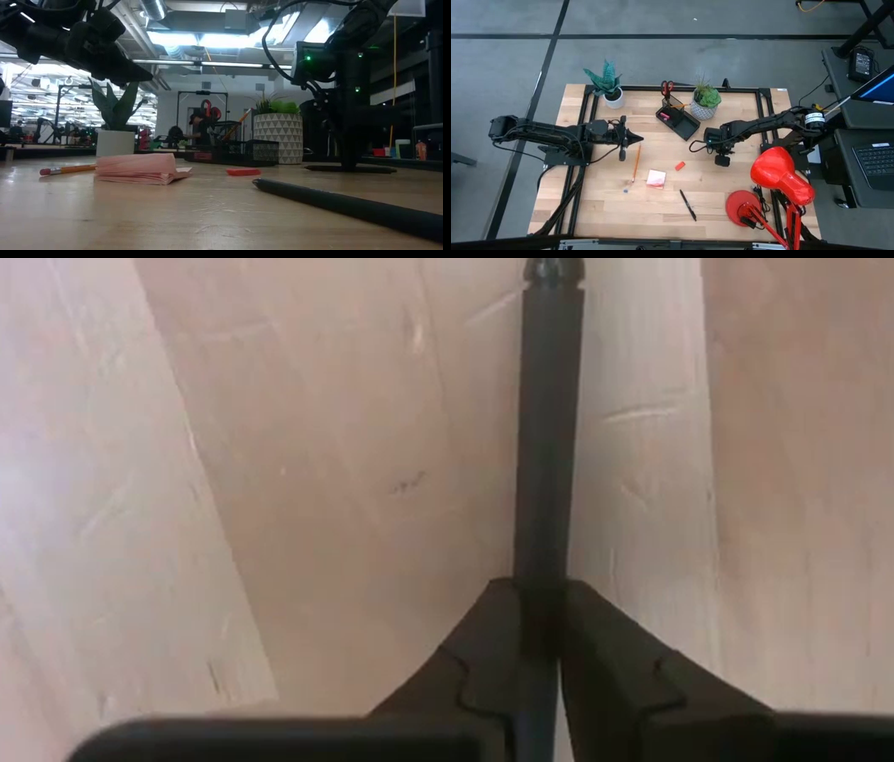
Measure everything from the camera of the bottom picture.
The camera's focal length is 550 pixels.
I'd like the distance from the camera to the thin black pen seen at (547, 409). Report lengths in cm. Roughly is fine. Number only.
9

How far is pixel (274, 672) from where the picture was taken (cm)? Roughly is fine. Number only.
11

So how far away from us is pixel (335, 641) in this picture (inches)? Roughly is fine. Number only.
4

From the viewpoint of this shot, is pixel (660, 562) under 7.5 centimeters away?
no

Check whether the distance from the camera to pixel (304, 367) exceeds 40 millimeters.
yes

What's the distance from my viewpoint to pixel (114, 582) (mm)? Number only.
104

